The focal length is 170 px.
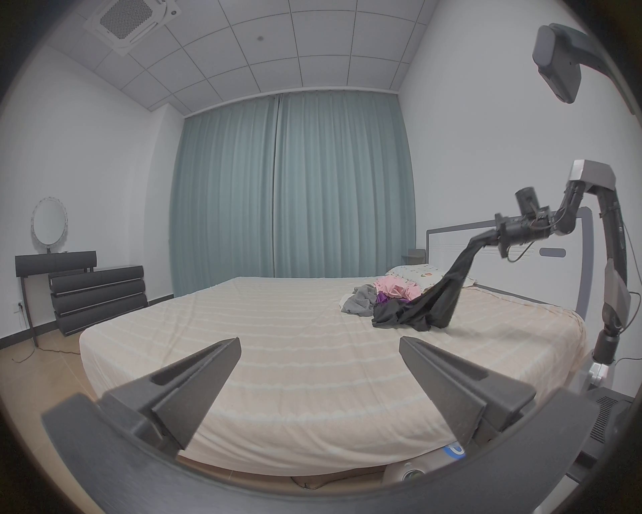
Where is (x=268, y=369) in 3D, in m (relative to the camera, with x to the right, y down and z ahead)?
(-0.127, 0.276, 0.371)

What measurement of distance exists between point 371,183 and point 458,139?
1.04 m

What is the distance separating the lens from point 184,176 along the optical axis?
1972mm

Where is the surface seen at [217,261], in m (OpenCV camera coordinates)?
(-1.318, 0.056, 2.020)

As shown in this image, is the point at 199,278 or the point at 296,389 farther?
the point at 199,278

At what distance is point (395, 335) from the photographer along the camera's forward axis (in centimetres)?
51.7

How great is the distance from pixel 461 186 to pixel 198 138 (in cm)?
329.0

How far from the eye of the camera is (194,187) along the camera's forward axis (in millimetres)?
1976

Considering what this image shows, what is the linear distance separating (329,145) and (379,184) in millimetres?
778

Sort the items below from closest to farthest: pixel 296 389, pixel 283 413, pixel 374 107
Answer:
1. pixel 283 413
2. pixel 296 389
3. pixel 374 107

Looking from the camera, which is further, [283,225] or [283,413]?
[283,225]

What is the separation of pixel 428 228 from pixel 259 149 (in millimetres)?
2197

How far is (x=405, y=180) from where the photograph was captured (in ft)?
6.18

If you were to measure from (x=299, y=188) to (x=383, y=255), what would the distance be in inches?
49.13

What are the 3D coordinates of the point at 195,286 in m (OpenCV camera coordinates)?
(-1.722, 0.416, 2.060)

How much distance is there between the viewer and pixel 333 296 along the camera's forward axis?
3.315 feet

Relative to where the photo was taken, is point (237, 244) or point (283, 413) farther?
point (237, 244)

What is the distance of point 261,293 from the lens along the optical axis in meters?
1.06

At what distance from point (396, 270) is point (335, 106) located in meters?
2.21

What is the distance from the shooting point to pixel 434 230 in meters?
1.47

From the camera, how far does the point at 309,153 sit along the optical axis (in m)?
1.90

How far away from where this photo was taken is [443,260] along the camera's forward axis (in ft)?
4.34

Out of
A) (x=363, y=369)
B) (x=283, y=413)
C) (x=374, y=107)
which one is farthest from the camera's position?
(x=374, y=107)
